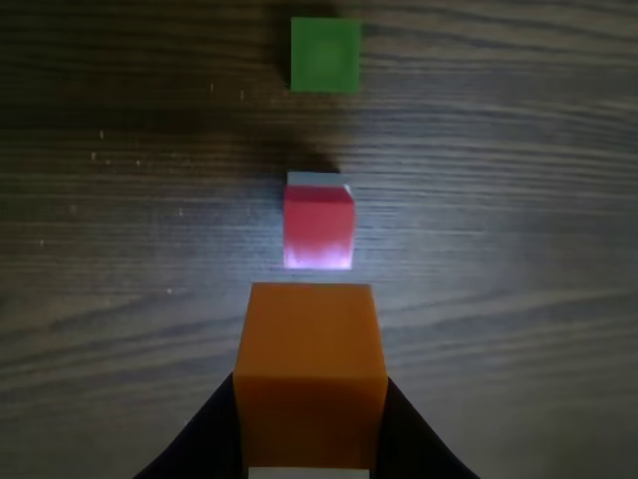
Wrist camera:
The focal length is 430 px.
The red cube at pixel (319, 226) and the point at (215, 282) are 84 mm apart.
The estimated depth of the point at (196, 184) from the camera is 197 mm.
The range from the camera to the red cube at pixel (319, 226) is 153 mm.
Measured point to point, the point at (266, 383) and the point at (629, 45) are 220 mm apart.
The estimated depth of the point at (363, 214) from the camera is 209 mm.
